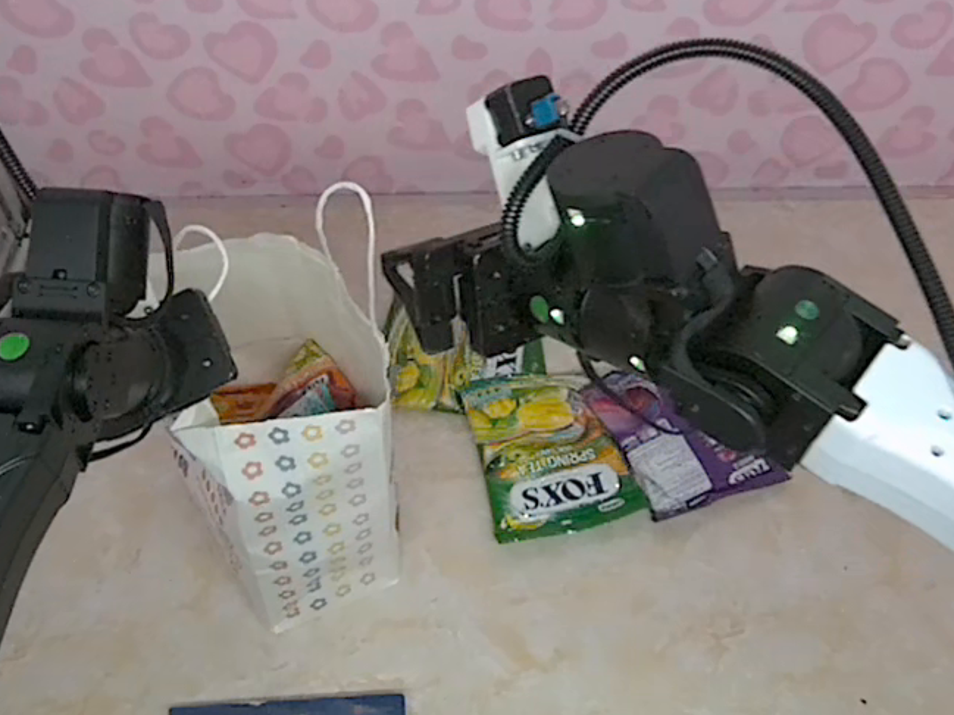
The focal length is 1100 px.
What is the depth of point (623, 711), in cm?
87.5
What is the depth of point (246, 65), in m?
1.122
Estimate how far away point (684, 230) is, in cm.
50.4
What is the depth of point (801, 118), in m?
1.196
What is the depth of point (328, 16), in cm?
109.1
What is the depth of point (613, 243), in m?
0.510
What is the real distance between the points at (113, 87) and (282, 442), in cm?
56.2
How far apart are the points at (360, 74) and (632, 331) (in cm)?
67.8
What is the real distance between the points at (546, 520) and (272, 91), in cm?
52.6
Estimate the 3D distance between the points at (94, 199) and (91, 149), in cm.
68.2
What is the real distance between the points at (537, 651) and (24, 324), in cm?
53.9
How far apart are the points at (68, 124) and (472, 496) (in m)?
0.595
